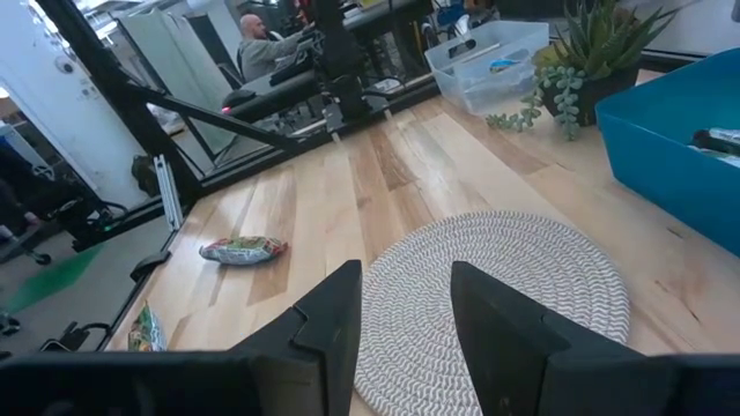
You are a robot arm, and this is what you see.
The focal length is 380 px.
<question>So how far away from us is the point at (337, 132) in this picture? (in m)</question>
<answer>0.718</answer>
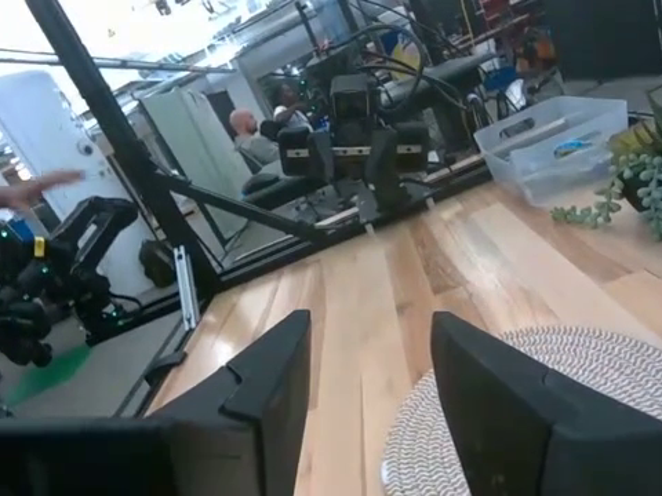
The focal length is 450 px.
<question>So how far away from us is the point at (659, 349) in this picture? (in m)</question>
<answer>0.284</answer>
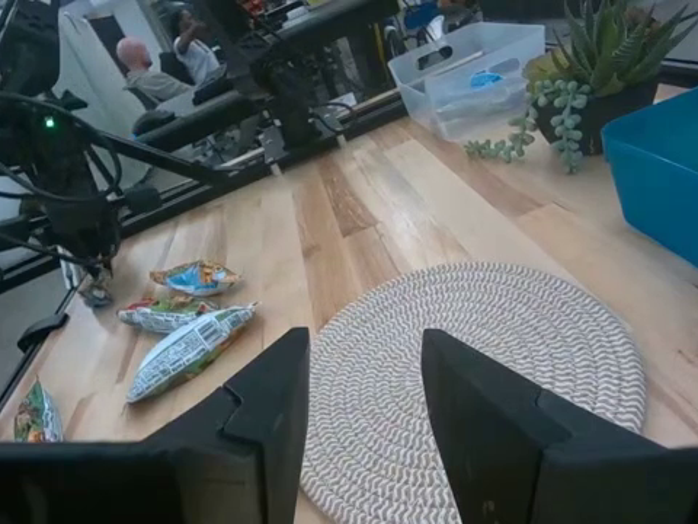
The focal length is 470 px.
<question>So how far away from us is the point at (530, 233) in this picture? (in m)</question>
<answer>0.368</answer>
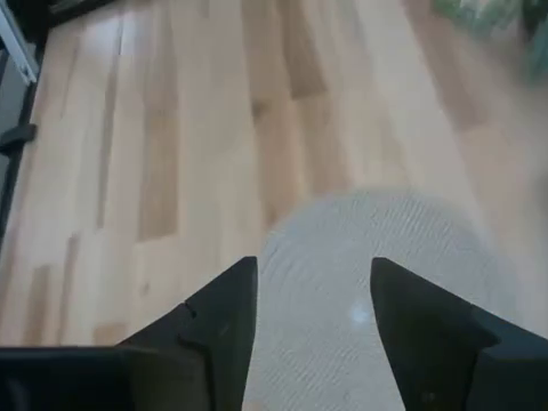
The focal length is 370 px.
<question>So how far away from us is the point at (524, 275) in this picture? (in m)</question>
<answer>0.255</answer>
